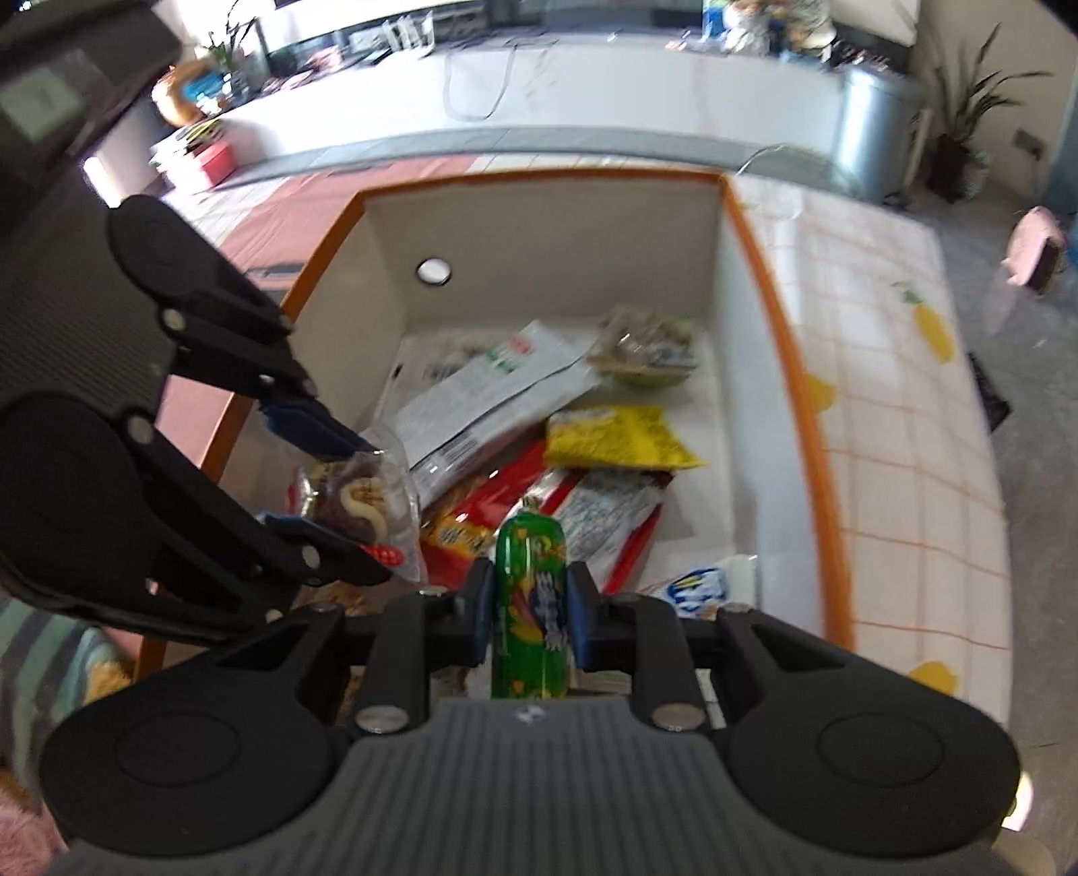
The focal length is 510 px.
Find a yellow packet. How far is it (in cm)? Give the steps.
Pixel: (619, 436)
Edges: (547, 436), (677, 438)
Apparent size = √((677 − 547)² + (438 − 436)²) = 130 px
Actual size ≈ 6.0 cm
Distance from the camera = focal length × actual size / apparent size = 510 × 6.0 / 130 = 23.5 cm
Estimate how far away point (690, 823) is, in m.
0.038
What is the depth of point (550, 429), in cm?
23.7
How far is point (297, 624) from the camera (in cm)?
7.9
